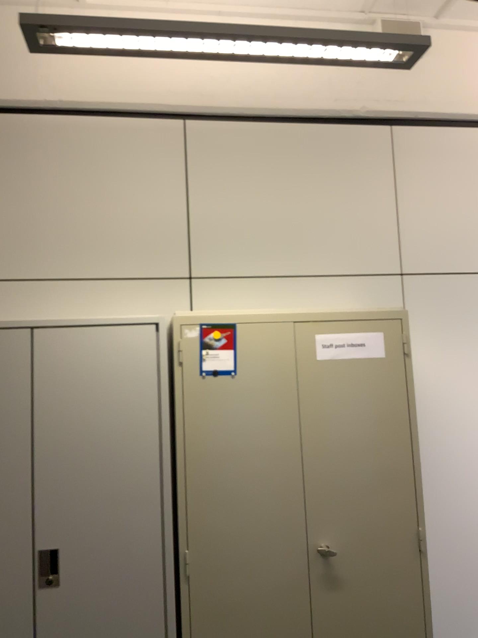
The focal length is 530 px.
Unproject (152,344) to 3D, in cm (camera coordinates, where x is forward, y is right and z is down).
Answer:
(208, -33, 12)

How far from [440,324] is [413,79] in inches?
53.2

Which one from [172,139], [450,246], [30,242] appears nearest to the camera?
[30,242]

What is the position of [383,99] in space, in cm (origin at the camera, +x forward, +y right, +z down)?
(292, 79, -116)

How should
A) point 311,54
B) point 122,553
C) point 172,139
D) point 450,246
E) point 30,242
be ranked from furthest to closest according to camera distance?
1. point 450,246
2. point 172,139
3. point 30,242
4. point 122,553
5. point 311,54

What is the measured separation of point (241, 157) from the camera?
2779 millimetres

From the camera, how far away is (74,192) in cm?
262

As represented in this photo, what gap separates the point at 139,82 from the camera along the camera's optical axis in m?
2.70

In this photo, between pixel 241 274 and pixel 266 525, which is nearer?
pixel 266 525

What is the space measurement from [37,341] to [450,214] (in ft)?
7.31

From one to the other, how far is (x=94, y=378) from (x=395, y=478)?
127 cm

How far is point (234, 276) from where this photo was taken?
270 centimetres

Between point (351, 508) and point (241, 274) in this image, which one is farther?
point (241, 274)

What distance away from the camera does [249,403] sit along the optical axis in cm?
213

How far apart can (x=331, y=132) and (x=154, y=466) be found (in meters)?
1.95

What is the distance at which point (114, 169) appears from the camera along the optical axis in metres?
2.67

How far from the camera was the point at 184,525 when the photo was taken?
2.03 m

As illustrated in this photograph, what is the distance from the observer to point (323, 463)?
2145 mm

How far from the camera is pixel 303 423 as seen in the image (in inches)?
84.8

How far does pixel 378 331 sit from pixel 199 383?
0.78 metres

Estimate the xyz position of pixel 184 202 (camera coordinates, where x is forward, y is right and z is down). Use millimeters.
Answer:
(2705, -272, -557)

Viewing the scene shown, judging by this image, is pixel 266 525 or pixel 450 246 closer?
pixel 266 525

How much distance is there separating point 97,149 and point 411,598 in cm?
245
